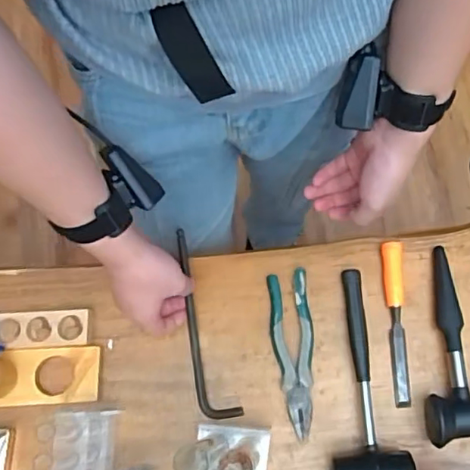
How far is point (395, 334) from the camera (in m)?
0.682
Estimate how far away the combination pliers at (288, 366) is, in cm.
67.3
